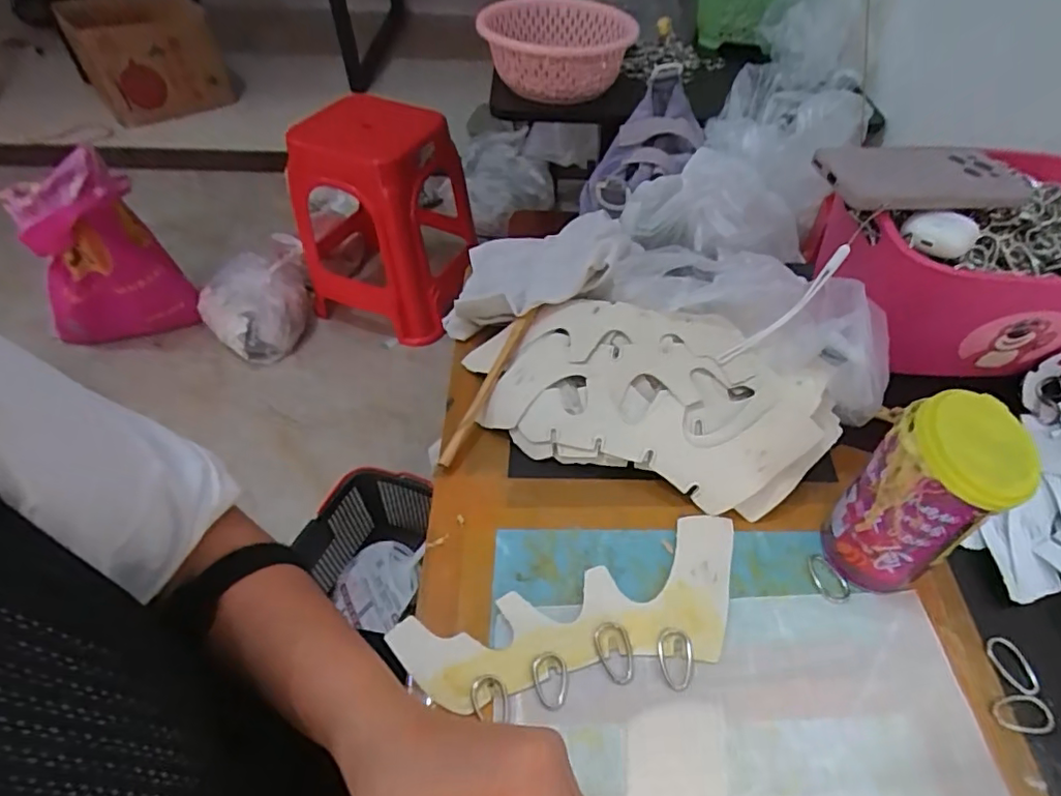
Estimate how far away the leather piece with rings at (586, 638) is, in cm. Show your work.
Opposite edges: (396, 655), (734, 533)
Actual size ≈ 21.7 cm
Size in the image = sqrt((734 - 396)^2 + (655 - 533)^2) = 359 px
Focal length ≈ 580 px
Distance from the camera = focal length * actual size / size in the image = 580 * 21.7 / 359 = 35.1 cm
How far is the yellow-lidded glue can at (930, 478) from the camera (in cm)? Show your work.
Opposite edges: (825, 559), (1017, 418)
Actual size ≈ 14.1 cm
Size in the image = sqrt((1017 - 825)^2 + (559 - 418)^2) = 238 px
Distance from the camera = focal length * actual size / size in the image = 580 * 14.1 / 238 = 34.4 cm
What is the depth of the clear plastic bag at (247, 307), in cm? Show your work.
Opposite edges: (273, 234), (273, 363)
Actual size ≈ 33.1 cm
Size in the image = 363 - 234 = 129 px
Distance from the camera = focal length * actual size / size in the image = 580 * 33.1 / 129 = 148.8 cm
